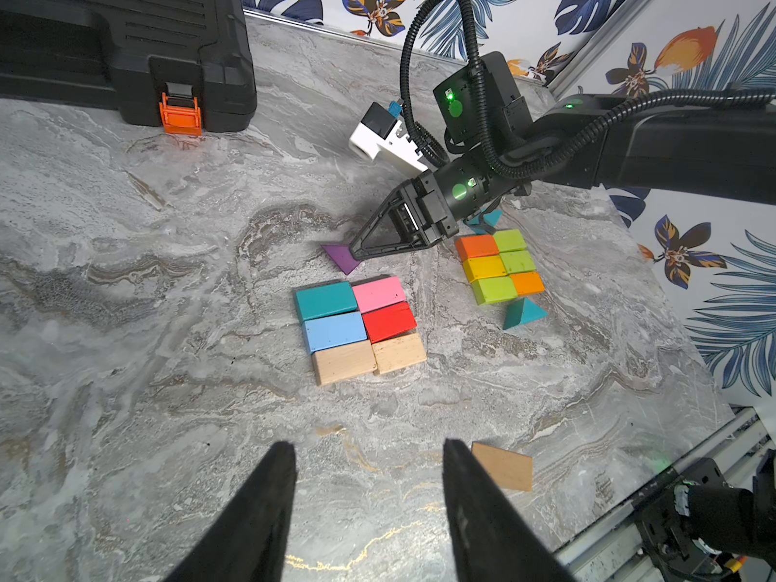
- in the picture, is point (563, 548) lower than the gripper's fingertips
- yes
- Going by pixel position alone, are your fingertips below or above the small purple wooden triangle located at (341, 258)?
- below
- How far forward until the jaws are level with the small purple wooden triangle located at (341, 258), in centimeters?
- 27.4 centimeters
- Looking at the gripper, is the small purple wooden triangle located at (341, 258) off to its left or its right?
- left
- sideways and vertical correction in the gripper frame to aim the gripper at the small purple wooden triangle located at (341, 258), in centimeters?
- 3.3 centimeters to the left and 6.2 centimeters down
